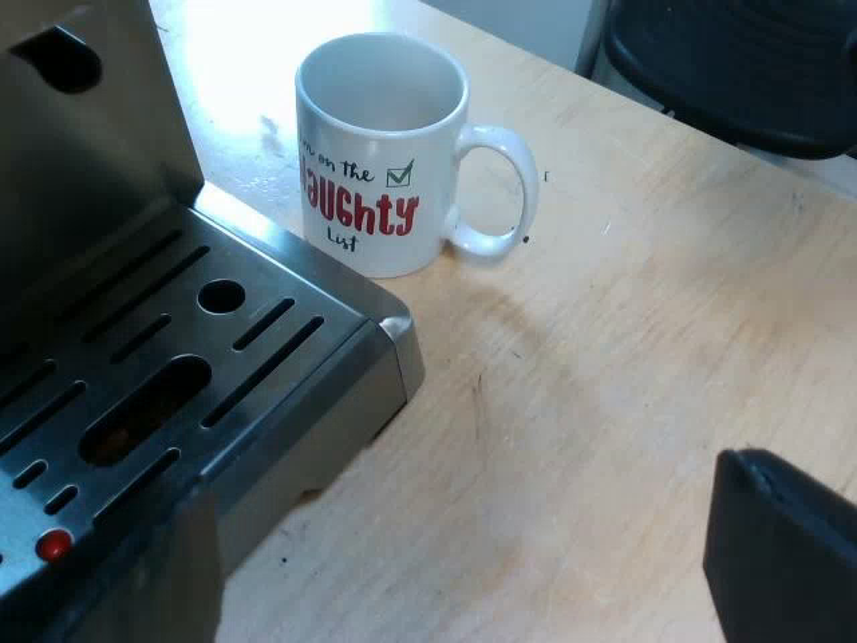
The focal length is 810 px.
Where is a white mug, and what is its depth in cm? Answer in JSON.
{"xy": [384, 134], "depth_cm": 35.2}
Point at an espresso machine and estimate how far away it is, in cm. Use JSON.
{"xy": [197, 367], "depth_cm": 31.6}
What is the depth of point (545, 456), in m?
0.371
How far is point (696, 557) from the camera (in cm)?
34.7
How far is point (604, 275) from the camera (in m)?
0.447
